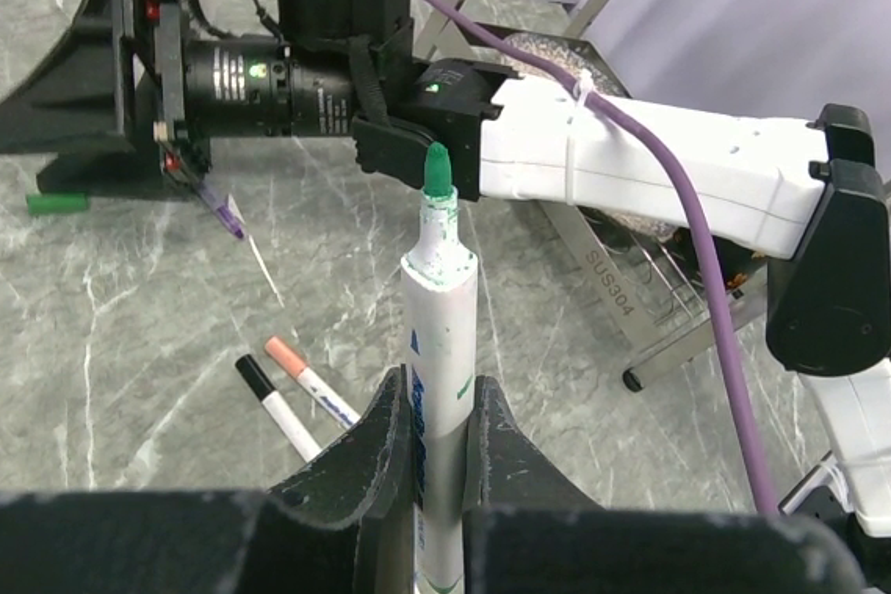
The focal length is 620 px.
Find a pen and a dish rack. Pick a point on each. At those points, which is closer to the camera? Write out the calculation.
Pen: at (440, 359), depth: about 10.4 cm
Dish rack: at (634, 303), depth: about 53.0 cm
Comparison: 10.4 < 53.0
Closer: pen
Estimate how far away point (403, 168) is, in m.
0.353
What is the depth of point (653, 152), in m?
0.309
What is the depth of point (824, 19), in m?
0.707
